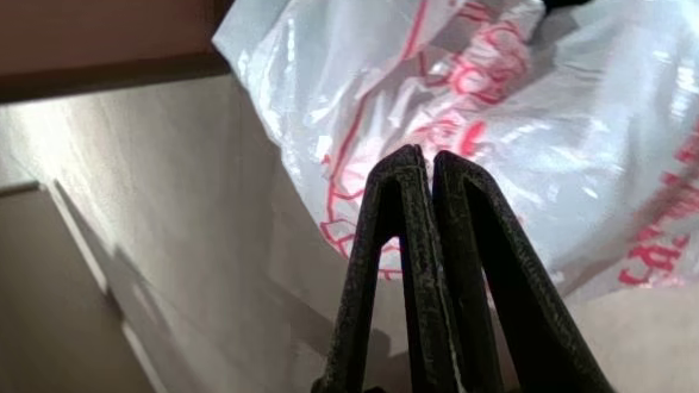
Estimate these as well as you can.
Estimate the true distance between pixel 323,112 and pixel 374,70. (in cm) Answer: 2.8 cm
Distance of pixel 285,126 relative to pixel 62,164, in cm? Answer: 129.6 cm
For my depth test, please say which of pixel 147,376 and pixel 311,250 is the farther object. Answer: pixel 147,376
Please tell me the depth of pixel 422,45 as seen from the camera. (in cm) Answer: 33.6 cm
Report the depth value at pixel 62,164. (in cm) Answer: 152.8 cm
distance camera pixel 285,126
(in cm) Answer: 34.8 cm
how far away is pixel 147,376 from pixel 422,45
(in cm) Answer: 119.5 cm
